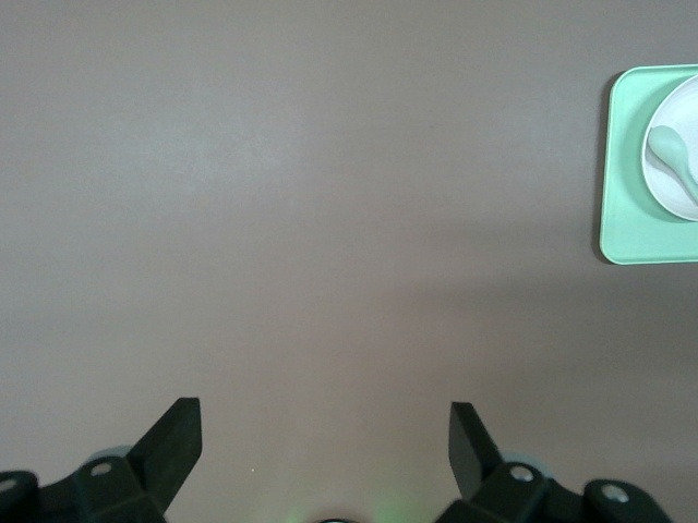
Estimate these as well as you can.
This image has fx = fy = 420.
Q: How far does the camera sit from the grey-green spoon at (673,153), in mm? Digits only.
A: 576
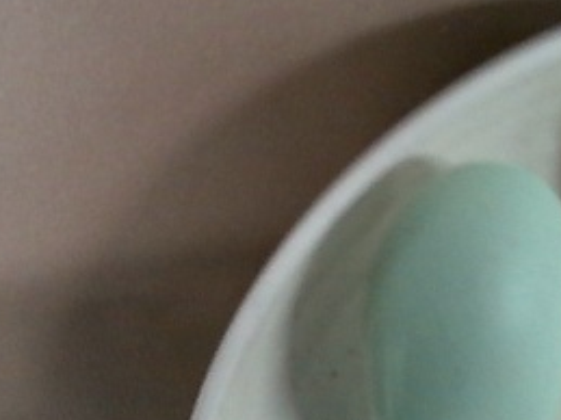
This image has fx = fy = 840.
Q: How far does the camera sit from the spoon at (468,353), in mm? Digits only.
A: 144
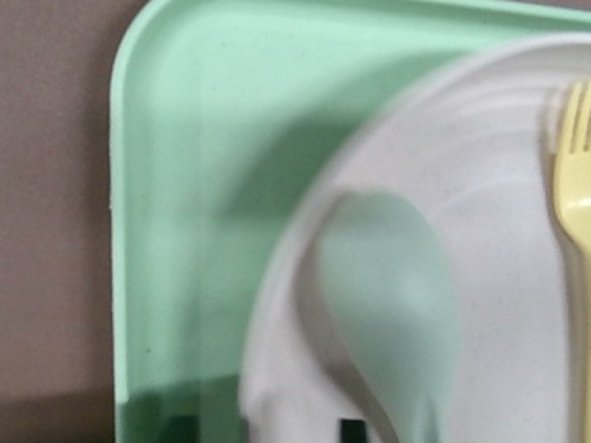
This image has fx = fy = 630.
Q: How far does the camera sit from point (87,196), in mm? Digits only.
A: 168
